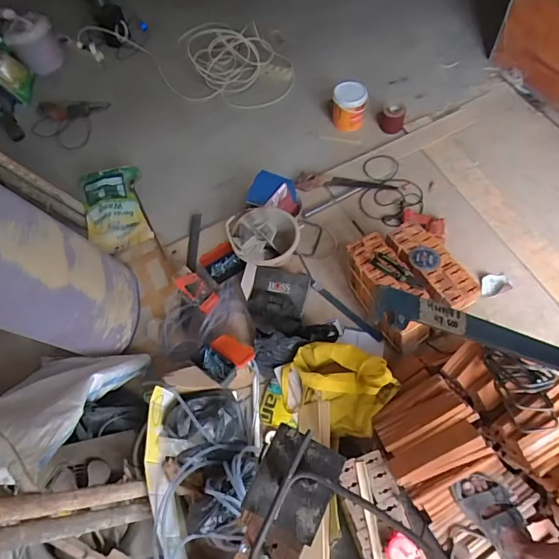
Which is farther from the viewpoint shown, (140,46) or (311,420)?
(140,46)

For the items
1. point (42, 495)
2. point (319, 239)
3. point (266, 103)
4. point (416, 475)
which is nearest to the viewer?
point (42, 495)

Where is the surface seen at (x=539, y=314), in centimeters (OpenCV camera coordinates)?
(94.7, 12.8, 151.6)

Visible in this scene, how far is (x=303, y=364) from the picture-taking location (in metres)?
1.347

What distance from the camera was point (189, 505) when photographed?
117.8 cm

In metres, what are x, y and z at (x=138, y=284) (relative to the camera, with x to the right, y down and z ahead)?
(-0.553, 0.019, 1.634)

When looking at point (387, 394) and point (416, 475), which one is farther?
point (387, 394)

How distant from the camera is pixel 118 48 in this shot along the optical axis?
2319 mm

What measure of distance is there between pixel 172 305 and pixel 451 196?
4.015ft

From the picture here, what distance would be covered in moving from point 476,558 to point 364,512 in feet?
0.930

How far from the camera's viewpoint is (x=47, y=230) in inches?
49.43

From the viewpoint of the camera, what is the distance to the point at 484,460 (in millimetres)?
1035

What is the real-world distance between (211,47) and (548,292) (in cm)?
189.7

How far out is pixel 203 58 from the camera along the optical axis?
7.031 ft

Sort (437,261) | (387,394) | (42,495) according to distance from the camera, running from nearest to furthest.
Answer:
1. (42,495)
2. (387,394)
3. (437,261)

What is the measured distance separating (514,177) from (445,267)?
76.4 centimetres

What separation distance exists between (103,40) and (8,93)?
0.573 m

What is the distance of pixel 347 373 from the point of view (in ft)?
4.198

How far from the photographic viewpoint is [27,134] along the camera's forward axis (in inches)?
81.53

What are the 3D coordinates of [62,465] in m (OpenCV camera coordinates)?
(-0.610, 0.522, 1.175)

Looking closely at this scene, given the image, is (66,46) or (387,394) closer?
(387,394)

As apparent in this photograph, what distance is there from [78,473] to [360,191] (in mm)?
1440

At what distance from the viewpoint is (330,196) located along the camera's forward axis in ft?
5.780
